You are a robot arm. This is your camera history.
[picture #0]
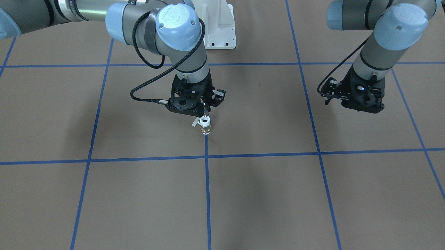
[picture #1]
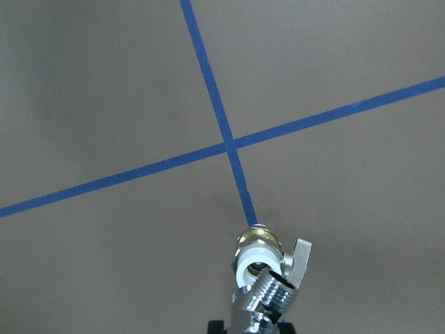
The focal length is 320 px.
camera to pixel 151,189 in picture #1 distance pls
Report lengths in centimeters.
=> I'd estimate 33.8 centimetres.
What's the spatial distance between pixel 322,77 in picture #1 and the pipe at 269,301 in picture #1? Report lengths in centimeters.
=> Roughly 23.8 centimetres in a straight line.
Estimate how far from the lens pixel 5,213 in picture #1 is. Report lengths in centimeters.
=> It's roughly 36.1 centimetres from the lens.
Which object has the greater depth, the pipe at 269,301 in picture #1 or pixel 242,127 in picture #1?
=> pixel 242,127 in picture #1
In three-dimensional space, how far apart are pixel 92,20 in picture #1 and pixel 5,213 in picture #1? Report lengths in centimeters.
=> Just about 23.4 centimetres.
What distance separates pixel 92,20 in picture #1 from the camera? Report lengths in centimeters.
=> Around 33.3 centimetres.
